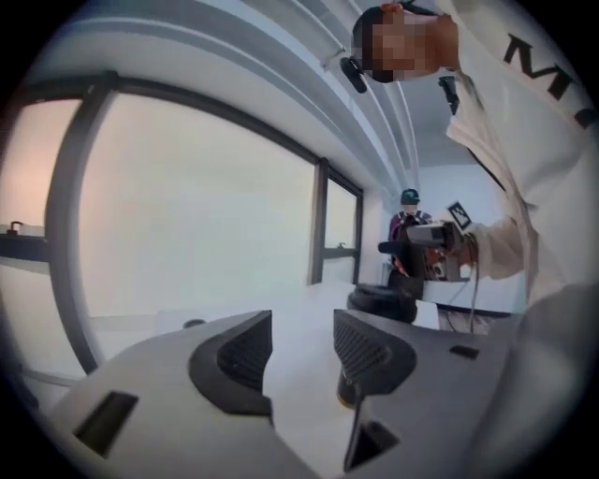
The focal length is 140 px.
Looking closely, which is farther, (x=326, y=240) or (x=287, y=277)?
(x=326, y=240)

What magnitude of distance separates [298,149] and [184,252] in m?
1.124

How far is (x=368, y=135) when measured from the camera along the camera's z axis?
1.107m

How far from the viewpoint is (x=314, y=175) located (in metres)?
1.295

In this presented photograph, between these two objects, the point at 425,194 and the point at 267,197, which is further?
the point at 425,194

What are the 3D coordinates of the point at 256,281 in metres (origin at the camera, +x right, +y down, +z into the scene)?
(-0.312, 0.290, 0.942)

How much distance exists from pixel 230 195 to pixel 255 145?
0.428 metres

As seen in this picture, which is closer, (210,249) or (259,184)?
(210,249)

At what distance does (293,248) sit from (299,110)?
1004 millimetres

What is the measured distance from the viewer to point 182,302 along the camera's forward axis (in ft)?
2.001

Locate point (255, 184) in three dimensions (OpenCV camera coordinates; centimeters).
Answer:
(-31.3, -37.8, 90.7)

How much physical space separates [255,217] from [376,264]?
1710 millimetres

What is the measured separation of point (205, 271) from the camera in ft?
2.326

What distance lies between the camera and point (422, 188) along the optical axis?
2.135 metres

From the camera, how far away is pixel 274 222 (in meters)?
1.028

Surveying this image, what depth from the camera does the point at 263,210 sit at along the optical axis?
95.9 centimetres

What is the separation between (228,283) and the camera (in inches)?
31.72
